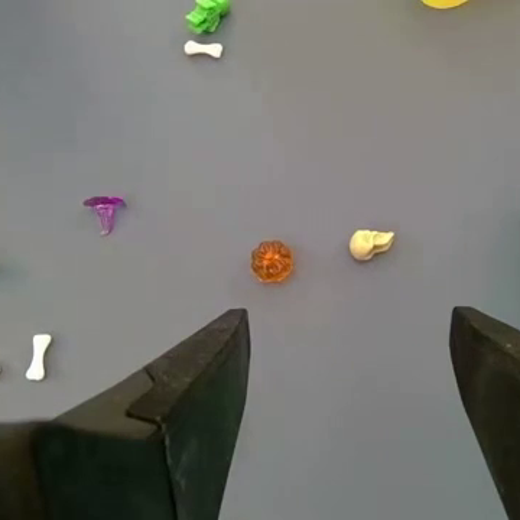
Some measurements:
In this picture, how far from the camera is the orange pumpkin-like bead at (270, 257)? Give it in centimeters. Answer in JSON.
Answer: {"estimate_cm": 25.8}
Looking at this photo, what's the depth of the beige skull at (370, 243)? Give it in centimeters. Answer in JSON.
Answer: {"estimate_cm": 25.3}
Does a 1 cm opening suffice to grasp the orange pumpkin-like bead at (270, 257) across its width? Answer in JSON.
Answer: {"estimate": false}
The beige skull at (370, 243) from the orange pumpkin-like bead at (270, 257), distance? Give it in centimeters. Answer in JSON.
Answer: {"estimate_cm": 5.5}
